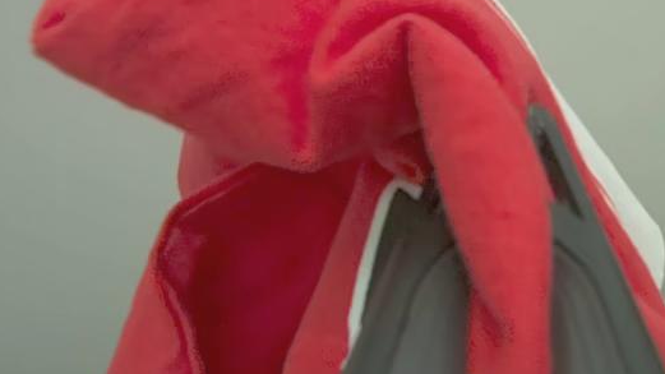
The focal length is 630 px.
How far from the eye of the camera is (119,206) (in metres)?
0.639

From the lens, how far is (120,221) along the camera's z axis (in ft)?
2.130

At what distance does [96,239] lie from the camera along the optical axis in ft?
2.146

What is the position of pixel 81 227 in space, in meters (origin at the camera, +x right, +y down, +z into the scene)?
(-0.225, 0.034, 0.644)

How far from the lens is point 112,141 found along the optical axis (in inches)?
23.73

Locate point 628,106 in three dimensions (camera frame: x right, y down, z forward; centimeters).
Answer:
(35.4, -9.3, 69.9)

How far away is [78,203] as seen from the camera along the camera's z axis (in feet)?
2.067

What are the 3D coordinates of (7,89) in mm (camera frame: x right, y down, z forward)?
(-260, -82, 563)

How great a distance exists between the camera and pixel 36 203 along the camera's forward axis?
62.3cm

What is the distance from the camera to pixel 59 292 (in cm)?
67.7

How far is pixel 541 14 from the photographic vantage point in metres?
0.612

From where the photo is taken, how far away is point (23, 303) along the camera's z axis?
2.219ft
